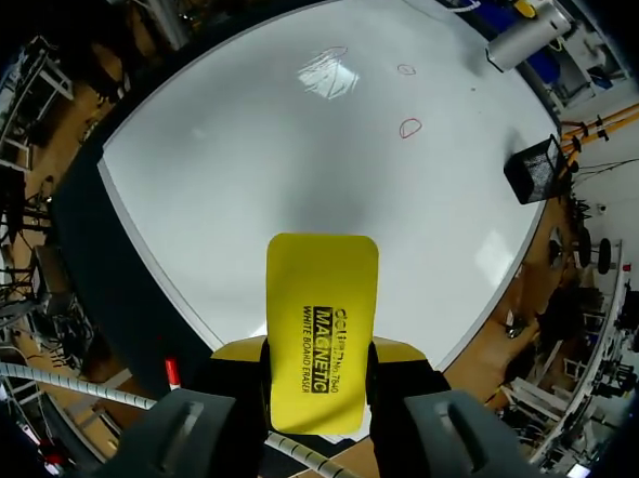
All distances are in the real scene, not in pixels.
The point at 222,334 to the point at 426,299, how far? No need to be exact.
0.24m
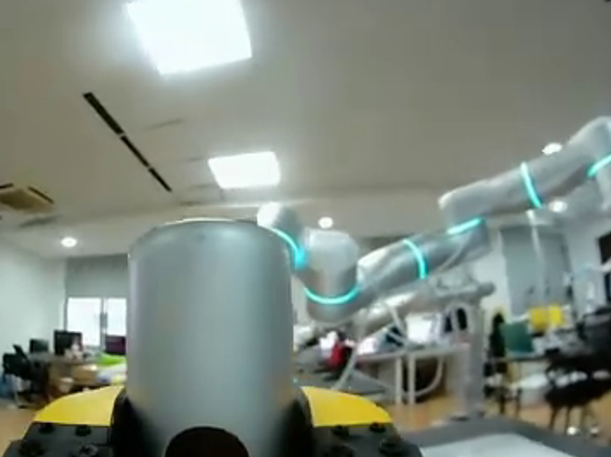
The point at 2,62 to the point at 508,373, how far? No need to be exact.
5.34m
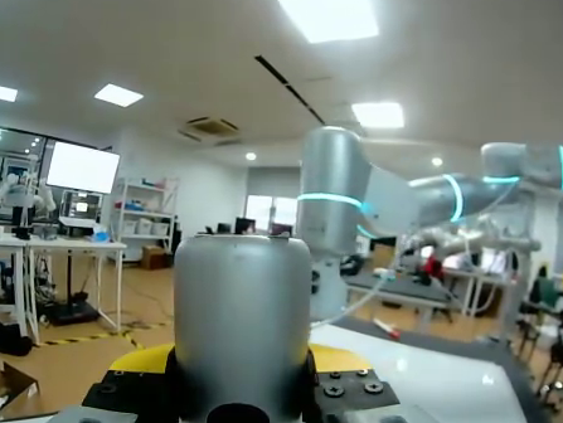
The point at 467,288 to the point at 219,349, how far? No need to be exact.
5.18m
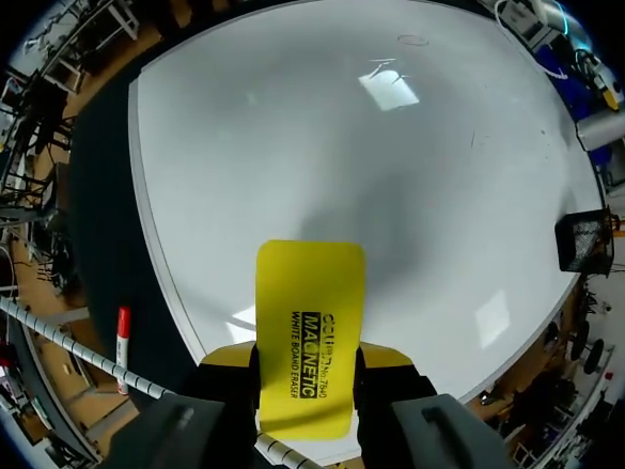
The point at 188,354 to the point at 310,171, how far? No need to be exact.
0.20m
